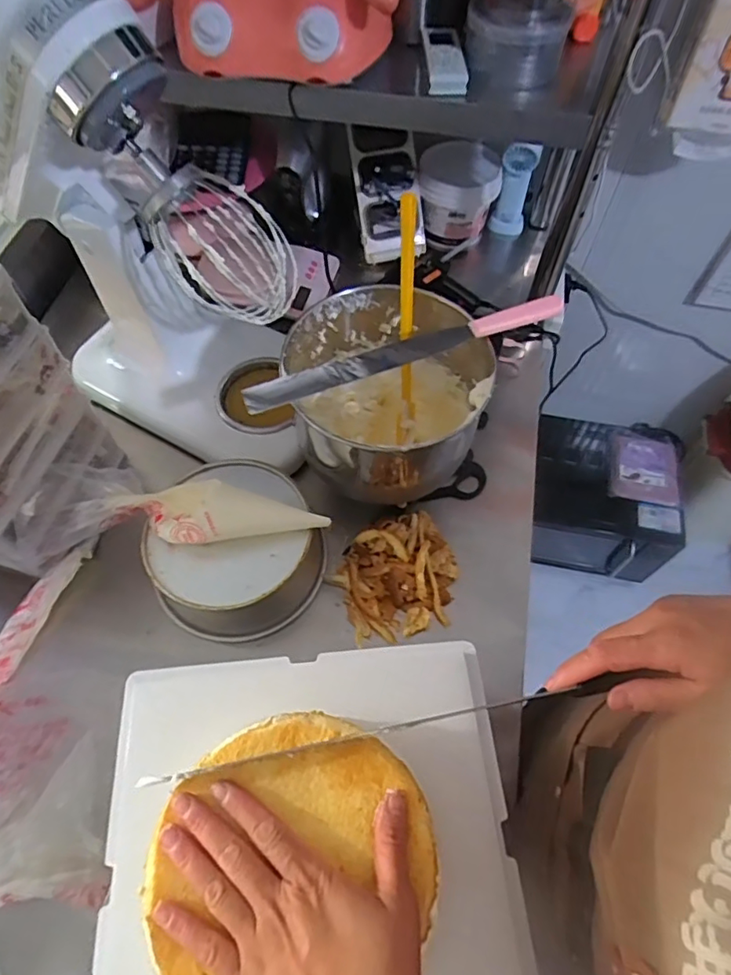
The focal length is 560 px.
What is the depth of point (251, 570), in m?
0.61
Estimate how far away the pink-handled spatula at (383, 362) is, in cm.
57.6
